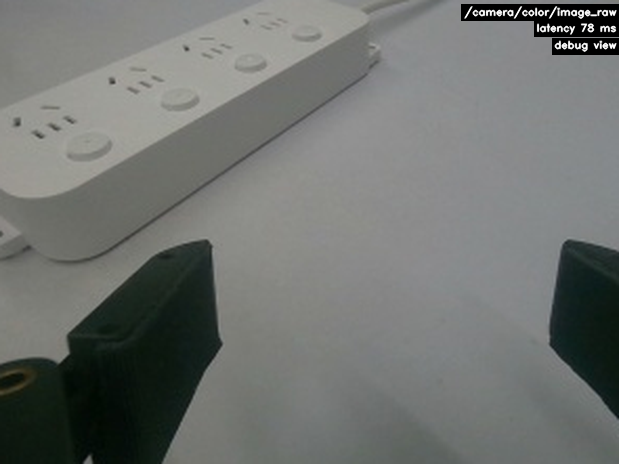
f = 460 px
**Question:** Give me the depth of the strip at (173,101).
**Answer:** Somewhere near 18.8 centimetres.

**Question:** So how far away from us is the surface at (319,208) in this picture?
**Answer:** That's 19.1 centimetres.

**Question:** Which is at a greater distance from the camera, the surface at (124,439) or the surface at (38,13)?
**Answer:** The surface at (38,13), by depth.

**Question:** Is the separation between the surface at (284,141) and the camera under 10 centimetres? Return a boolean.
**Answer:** false

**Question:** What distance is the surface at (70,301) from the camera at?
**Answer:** 15.9 centimetres, roughly.

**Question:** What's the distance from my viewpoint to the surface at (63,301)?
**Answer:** Around 15.9 centimetres.

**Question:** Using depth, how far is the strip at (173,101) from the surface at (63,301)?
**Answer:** Around 8.6 centimetres.

